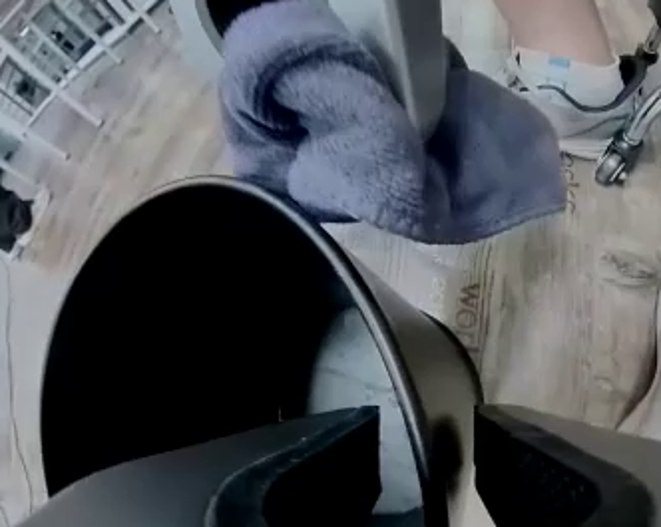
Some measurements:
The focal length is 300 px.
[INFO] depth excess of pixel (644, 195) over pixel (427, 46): 6.0 inches
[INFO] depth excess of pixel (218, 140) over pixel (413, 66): 21.9 inches
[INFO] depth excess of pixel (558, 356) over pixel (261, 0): 5.4 inches
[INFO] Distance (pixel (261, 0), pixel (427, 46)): 2.7 inches
